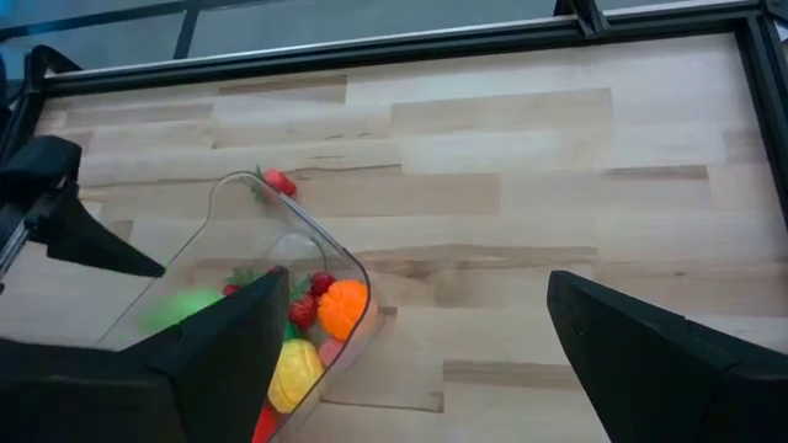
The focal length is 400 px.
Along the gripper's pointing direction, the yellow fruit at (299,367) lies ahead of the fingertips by 0.171 m.
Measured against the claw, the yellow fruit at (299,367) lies left.
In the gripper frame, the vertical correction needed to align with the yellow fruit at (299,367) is 0.175 m down.
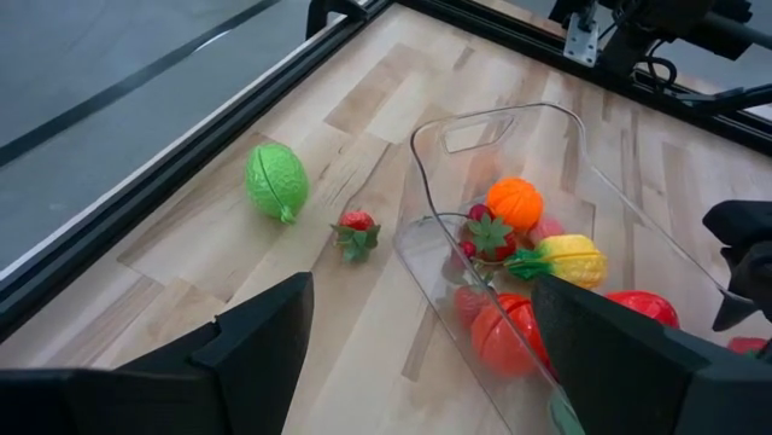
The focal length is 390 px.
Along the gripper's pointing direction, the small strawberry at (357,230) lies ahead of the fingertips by 0.189 m.
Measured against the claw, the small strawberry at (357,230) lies left.
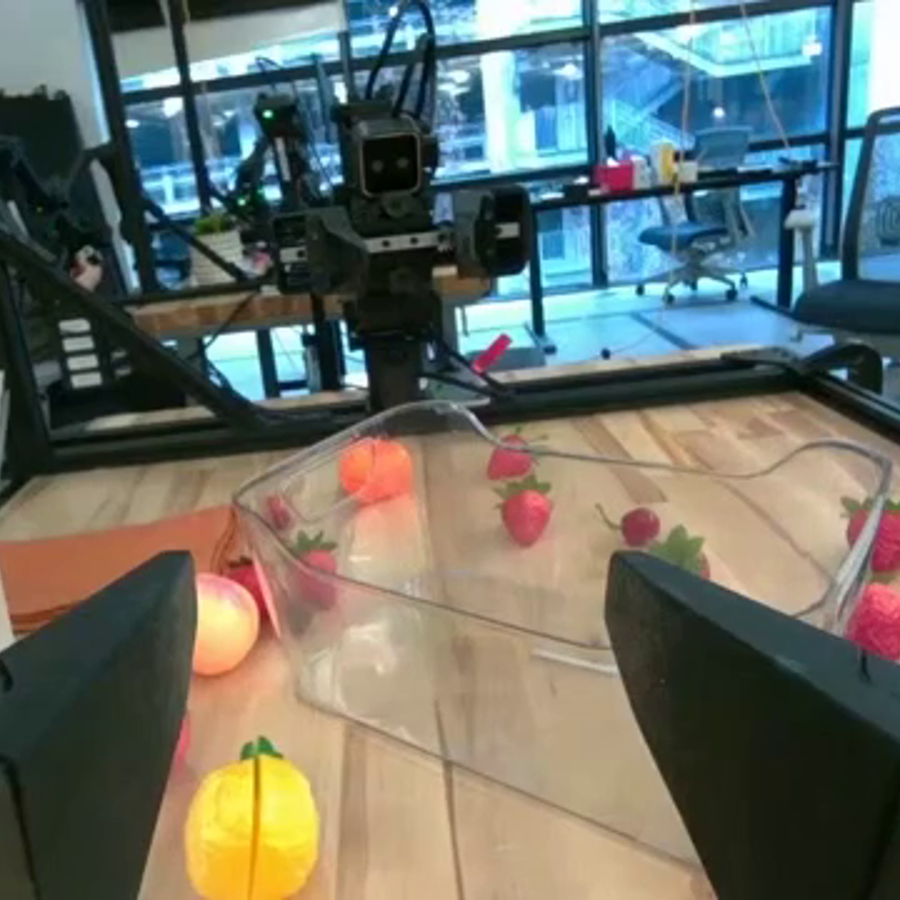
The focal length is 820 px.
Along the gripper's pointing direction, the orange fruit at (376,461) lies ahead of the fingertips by 0.370 m.
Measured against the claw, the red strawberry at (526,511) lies right.
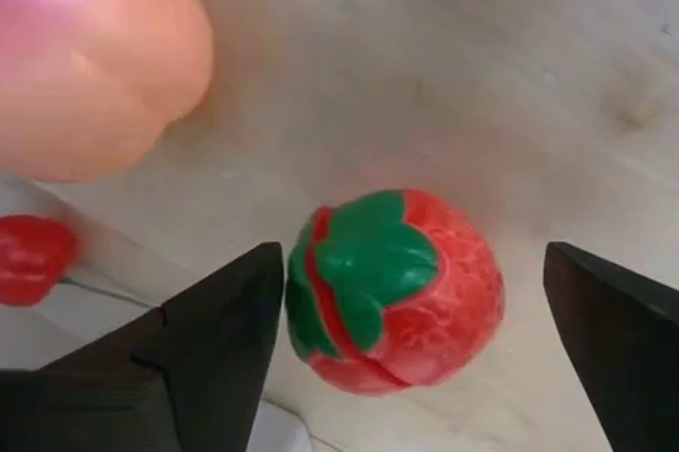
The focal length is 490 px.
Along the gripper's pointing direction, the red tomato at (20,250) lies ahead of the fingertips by 0.018 m.
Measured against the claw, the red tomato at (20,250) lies left.
